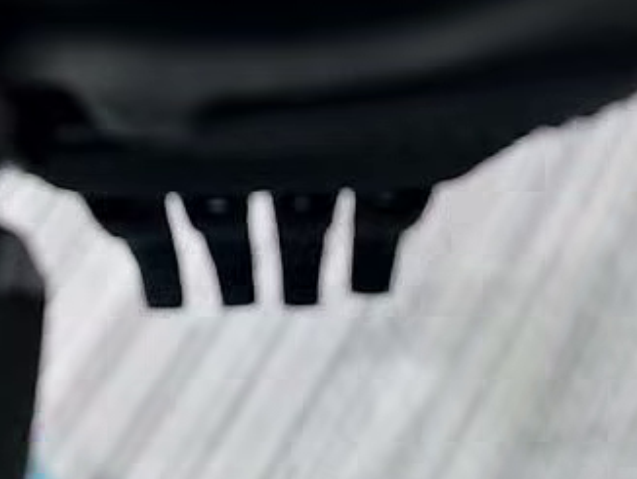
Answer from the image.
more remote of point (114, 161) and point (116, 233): Point (116, 233).
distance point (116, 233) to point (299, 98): 6.3 cm.
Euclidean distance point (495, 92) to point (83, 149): 4.3 cm.
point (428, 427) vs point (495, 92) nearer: Point (495, 92).
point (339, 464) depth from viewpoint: 26.2 cm.
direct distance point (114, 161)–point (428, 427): 23.4 cm.
